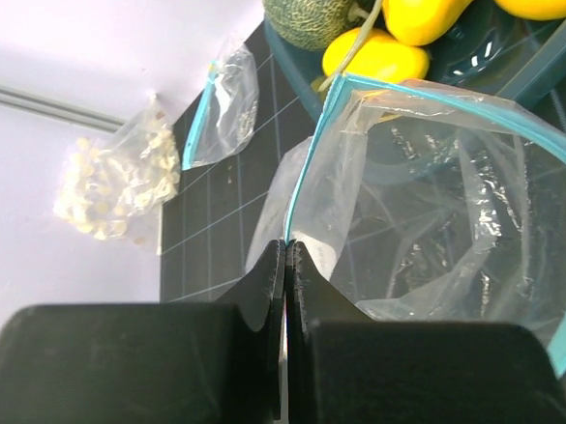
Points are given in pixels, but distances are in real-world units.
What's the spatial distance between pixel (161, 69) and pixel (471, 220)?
66.7 cm

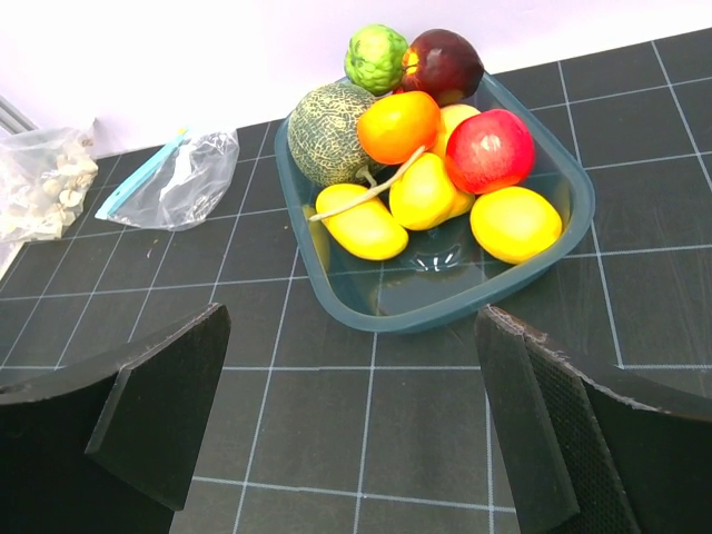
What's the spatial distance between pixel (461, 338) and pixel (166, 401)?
32.9 cm

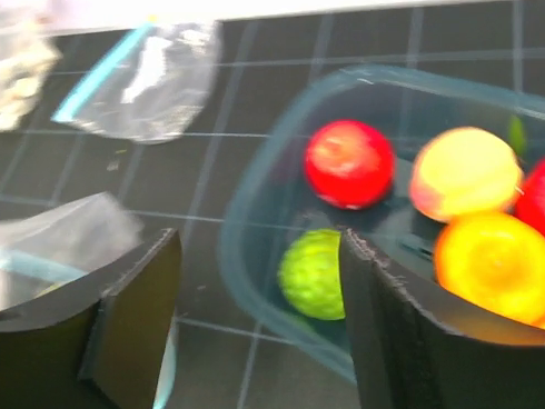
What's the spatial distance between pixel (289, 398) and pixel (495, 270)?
19.6 cm

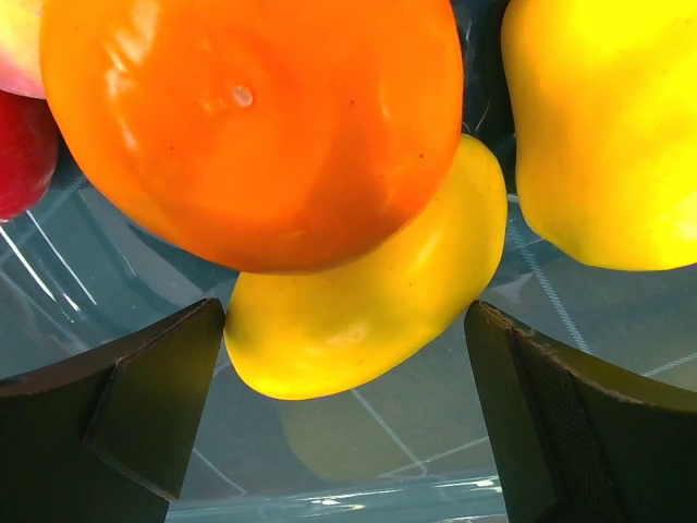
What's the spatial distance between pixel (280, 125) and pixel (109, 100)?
3.1 cm

